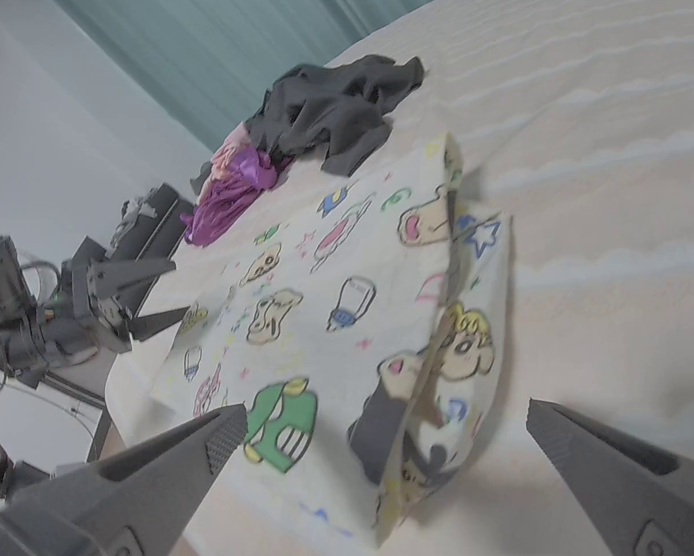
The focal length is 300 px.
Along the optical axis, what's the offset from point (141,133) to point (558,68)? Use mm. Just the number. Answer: -1618
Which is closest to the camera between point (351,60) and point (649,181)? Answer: point (649,181)
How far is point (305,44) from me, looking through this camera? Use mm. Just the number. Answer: 1323
